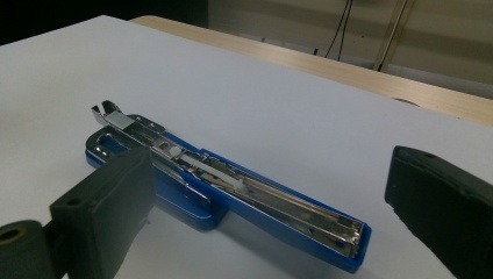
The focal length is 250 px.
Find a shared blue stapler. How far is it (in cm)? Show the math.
Location: (206, 186)
Opposite edges: (206, 229), (236, 165)
Span in pixels = sqrt((236 - 206)^2 + (229 - 165)^2) = 71 px
Actual span: about 4.6 cm
Depth = focal length * actual span / span in pixels = 250 * 4.6 / 71 = 16.2 cm
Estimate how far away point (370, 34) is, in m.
1.207
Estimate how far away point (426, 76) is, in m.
1.189
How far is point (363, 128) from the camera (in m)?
0.240
